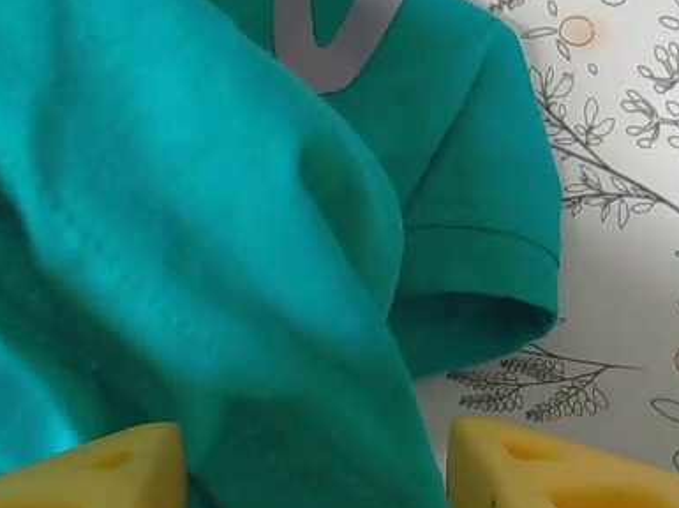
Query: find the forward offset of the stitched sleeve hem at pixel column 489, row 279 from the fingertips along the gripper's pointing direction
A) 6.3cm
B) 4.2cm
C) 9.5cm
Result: A
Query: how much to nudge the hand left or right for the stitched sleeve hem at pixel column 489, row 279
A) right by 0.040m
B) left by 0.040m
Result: A
